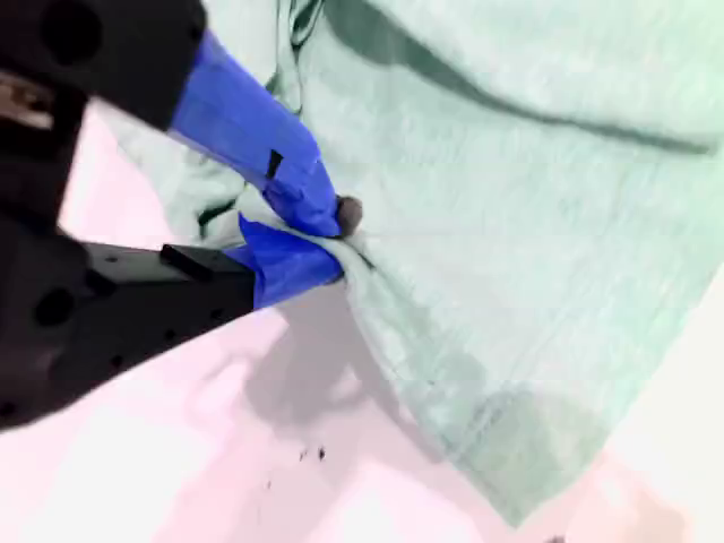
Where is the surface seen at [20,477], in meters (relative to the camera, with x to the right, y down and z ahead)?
(-0.207, 0.135, 0.284)

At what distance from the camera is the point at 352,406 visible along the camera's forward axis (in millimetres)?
204

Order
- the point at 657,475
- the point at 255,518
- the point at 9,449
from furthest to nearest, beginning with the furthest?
the point at 9,449, the point at 255,518, the point at 657,475

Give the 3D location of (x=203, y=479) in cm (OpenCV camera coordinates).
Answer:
(-8.6, 11.2, 23.2)

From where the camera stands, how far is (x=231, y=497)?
0.22 metres

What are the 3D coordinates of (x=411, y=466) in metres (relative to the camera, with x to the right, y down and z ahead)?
(0.009, 0.087, 0.189)

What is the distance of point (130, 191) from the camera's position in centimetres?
28.1

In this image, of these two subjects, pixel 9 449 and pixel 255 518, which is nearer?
pixel 255 518

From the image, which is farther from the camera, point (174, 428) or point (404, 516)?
point (174, 428)

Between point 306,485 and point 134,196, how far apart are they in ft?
0.64

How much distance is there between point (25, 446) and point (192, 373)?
0.13 metres

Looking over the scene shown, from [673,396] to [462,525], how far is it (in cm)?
8.8

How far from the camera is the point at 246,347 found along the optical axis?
0.23 meters

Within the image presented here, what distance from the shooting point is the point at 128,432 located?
0.842 ft

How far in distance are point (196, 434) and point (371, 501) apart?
9.8 cm

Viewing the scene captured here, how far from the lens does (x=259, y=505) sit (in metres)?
0.22

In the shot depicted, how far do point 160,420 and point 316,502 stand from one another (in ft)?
0.33

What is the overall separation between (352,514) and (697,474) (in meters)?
0.12

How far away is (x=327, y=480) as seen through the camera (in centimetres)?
20.4

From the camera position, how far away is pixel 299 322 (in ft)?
0.73

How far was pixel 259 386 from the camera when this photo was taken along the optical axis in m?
0.23

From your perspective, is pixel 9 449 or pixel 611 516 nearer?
pixel 611 516

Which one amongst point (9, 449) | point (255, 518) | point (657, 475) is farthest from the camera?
point (9, 449)
